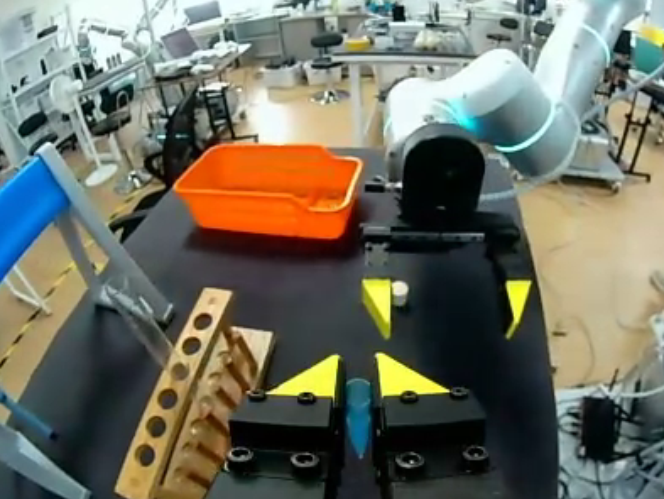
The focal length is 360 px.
- what is distance of pixel (588, 148) to the camera
Report lengths in feet. Format: JSON
- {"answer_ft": 5.4}
- what is distance of pixel (413, 366) to the camera
Report lengths in feet. Format: JSON
- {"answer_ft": 1.2}
- what is distance of pixel (156, 232) to the camera
Report lengths in feet. Format: JSON
- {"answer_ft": 2.0}
- what is distance of pixel (107, 0) to the camera
Report lengths in feet. Format: JSON
- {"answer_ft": 11.6}
- what is distance of pixel (360, 129) to the camera
Report lengths in feet. Format: JSON
- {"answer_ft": 6.0}
